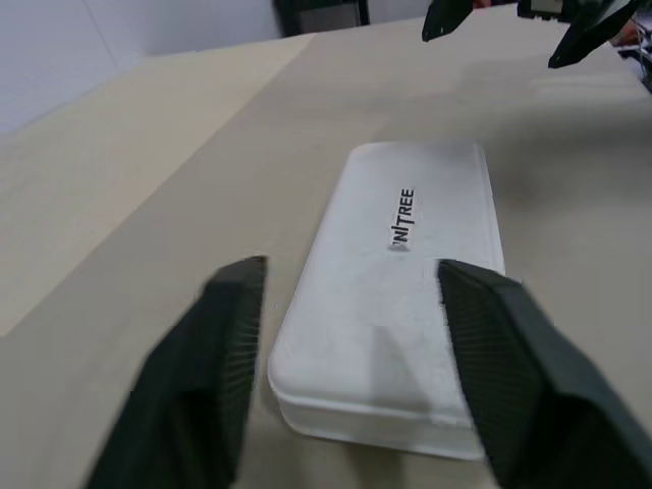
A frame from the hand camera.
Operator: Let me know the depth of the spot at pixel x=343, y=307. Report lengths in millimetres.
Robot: 152 mm
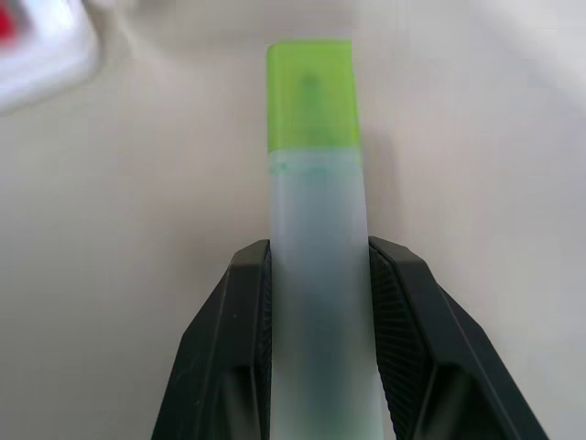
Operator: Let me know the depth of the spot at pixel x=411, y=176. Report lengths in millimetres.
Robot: 125 mm
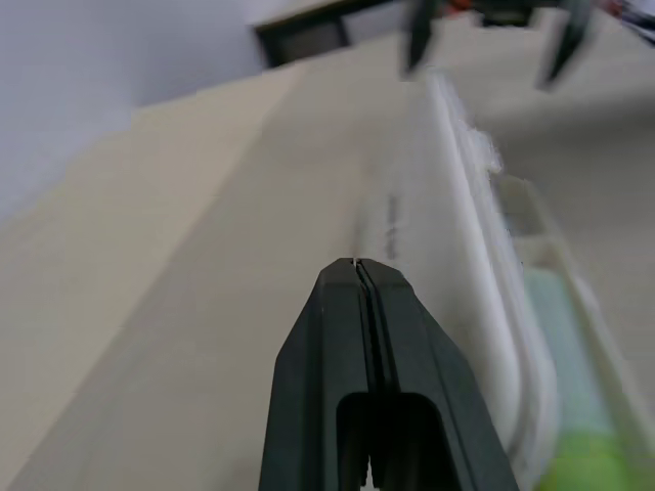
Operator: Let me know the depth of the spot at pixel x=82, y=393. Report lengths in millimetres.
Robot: 228 mm
